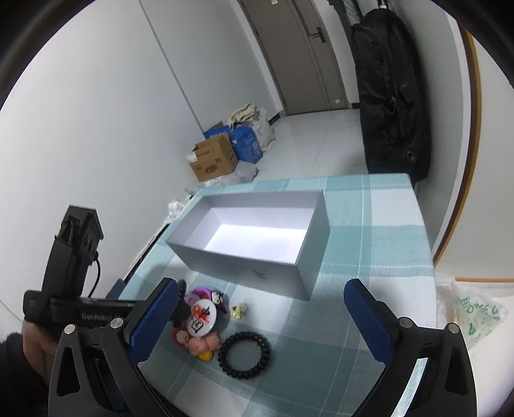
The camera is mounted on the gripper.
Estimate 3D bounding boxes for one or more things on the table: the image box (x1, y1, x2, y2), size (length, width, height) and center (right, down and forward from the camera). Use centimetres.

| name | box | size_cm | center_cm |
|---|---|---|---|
| pink toy figurine | [186, 332, 221, 356] | [3.3, 1.6, 2.2] | [-5.2, 13.4, 15.6] |
| gray open box | [167, 191, 330, 300] | [18.8, 10.5, 6.3] | [-1.6, 3.4, 23.3] |

